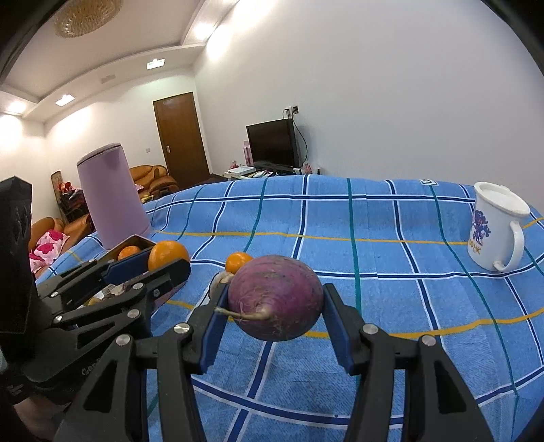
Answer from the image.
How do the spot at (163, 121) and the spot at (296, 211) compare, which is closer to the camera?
the spot at (296, 211)

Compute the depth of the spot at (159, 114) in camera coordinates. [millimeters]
approx. 3247mm

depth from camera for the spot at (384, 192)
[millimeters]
approx. 299mm

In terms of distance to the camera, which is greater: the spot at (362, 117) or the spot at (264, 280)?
the spot at (362, 117)

